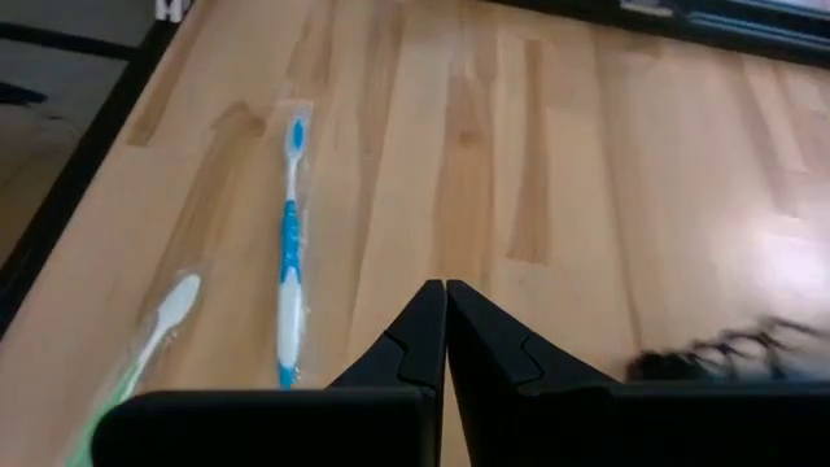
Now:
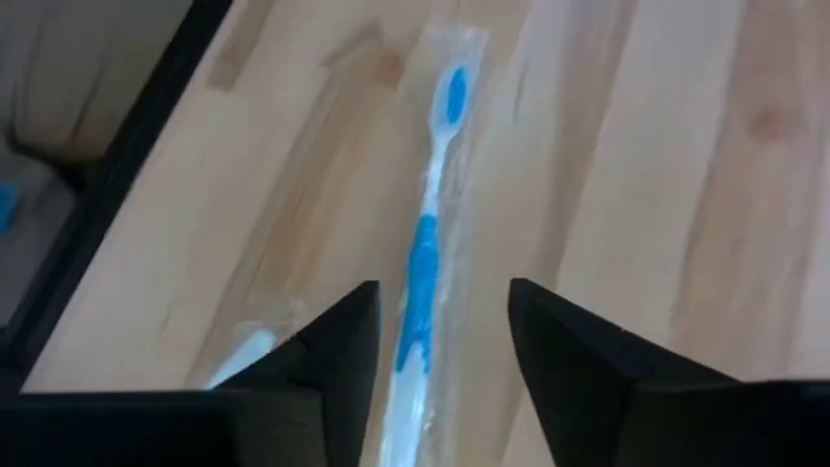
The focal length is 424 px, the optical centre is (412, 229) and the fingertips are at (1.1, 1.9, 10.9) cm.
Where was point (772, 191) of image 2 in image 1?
[473, 170]
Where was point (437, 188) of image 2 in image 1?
[294, 184]
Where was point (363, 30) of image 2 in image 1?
[235, 106]
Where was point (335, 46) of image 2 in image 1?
[218, 117]
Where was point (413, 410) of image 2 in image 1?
[294, 302]
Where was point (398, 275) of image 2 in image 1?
[275, 233]
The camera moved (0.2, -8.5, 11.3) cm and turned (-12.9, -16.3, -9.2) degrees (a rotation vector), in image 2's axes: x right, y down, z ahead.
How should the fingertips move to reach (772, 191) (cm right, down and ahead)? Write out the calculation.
Match in image 1: (473, 170)
Lens distortion: small
Without the rotation = (473, 170) rotated by (12.9, 16.3, 9.2) degrees = (632, 80)
Disparity in x = 632 − 772 = -140 px
Pixels from centre = 632 − 412 = 220 px
Depth = (focal length × move right − pixels from centre × move ahead) / disparity = (424 × 0.2 − 220 × 11.3) / (-140) = (84.8 − 2486) / (-140) = -2401.2 / (-140) = 17.2 cm
Right of the camera ≈ 14.8 cm
Down from the camera ≈ -1.5 cm
Offset = (right, down, depth) − fingertips = (14.8, -1.5, 17.2) − (1.1, 1.9, 10.9) = (13.7, -3.4, 6.3) cm
Is that point where the fingertips would close? no
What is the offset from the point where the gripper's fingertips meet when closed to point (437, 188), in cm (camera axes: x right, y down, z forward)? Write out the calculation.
Match in image 1: (294, 184)
Lens distortion: small
Without the rotation = (294, 184) rotated by (12.9, 16.3, 9.2) degrees = (431, 77)
Disparity in y = 77 − 188 = -111 px
Pixels from centre = 77 − 229 = -152 px
Depth = (focal length × move down − pixels from centre × move ahead) / disparity = (424 × (-8.5) − (-152) × 11.3) / (-111) = (-3604 − (-1717.6)) / (-111) = -1886.4 / (-111) = 17.0 cm
Right of the camera = (x − centre x) × depth / focal length = (437 − 412) × 17.0 / 424 = 1.0 cm
Down from the camera = (y − centre y) × depth / focal length = (188 − 229) × 17.0 / 424 = -1.6 cm
Offset = (right, down, depth) − fingertips = (1.0, -1.6, 17.0) − (1.1, 1.9, 10.9) = (-0.1, -3.5, 6.1) cm
Is that point where the fingertips would close? no
